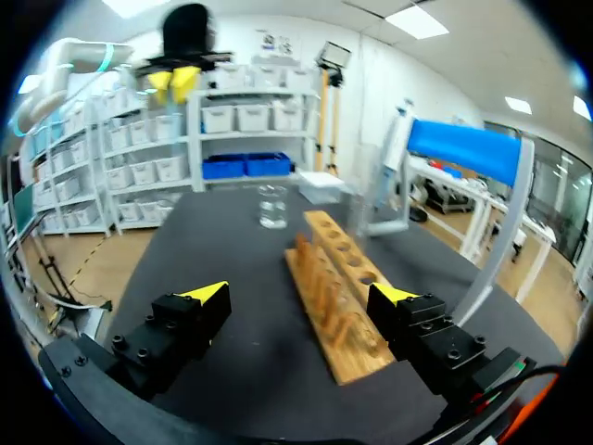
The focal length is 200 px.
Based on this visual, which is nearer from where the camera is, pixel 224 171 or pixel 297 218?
pixel 297 218

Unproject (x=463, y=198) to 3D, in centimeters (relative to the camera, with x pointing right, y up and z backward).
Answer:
(293.6, 31.0, -259.6)

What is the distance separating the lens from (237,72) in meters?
1.326

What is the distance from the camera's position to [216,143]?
2.040 metres

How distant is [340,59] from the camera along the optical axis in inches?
52.30

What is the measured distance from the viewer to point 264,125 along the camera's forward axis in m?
1.580

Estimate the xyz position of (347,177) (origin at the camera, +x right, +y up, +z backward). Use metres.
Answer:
(0.670, 0.544, -2.671)

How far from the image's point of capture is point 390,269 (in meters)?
0.322

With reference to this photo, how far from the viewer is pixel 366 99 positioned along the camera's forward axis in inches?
89.18

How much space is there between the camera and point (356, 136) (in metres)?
2.446

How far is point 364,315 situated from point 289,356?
0.346ft

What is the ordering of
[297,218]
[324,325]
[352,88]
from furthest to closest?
[352,88] > [297,218] > [324,325]

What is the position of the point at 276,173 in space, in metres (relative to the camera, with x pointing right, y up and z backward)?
(-0.222, 0.394, -1.789)

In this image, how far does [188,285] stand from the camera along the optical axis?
0.260m

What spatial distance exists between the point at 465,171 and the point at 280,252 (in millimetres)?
3330

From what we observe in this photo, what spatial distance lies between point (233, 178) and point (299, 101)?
35.96 inches

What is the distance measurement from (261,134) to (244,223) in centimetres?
140.2

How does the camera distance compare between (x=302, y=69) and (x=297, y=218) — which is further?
(x=302, y=69)

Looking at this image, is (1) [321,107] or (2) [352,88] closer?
(1) [321,107]

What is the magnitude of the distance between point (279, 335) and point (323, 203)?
446mm

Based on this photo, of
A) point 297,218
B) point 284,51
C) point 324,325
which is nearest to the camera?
point 324,325

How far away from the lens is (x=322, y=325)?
0.201 metres

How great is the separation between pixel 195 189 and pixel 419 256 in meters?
1.878
